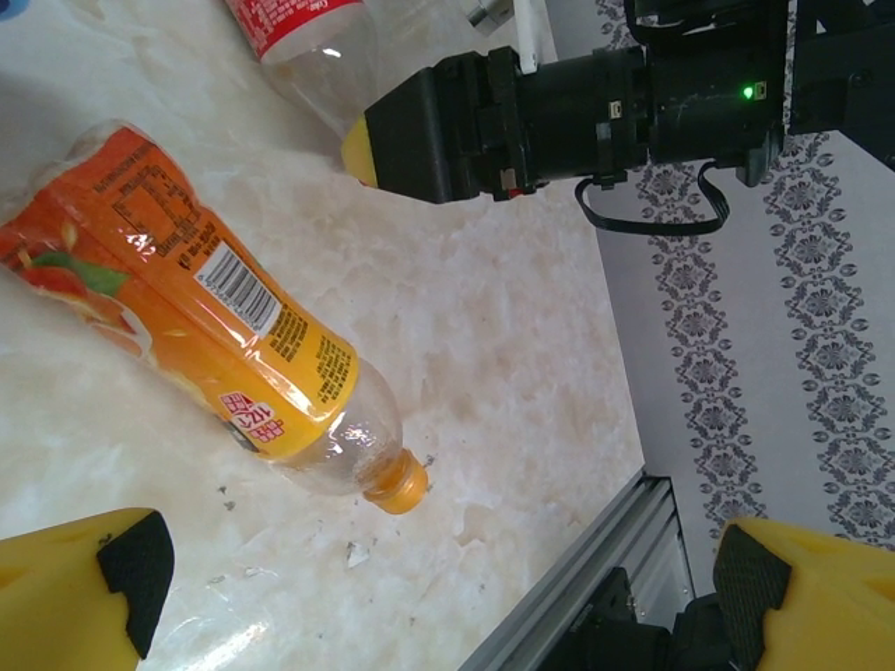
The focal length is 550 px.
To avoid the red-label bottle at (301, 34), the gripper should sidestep right.
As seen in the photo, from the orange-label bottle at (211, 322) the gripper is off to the right.
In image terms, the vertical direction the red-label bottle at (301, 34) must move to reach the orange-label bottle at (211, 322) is down.
